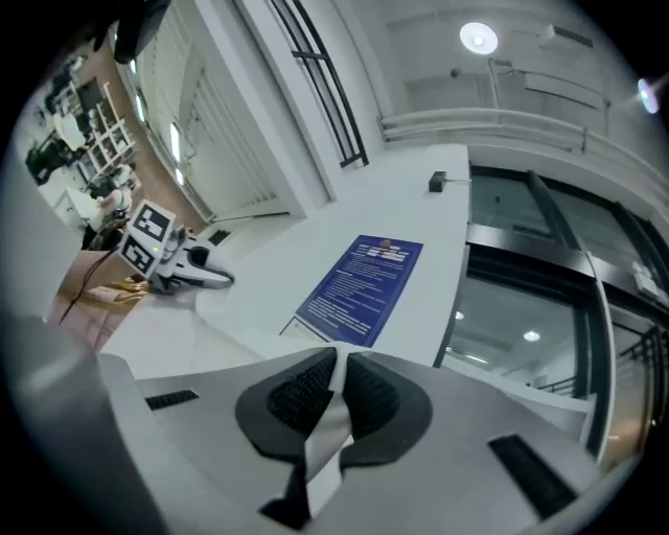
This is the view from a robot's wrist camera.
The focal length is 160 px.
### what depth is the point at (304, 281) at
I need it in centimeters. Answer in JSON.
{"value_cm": 65.7}

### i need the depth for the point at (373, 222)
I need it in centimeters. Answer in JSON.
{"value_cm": 79.1}

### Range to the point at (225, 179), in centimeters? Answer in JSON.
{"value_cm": 209.7}

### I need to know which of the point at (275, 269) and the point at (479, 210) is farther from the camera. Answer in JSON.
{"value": "point at (479, 210)"}

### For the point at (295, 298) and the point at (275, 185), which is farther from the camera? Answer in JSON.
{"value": "point at (275, 185)"}

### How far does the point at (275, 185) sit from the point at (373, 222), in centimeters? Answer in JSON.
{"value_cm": 87.4}

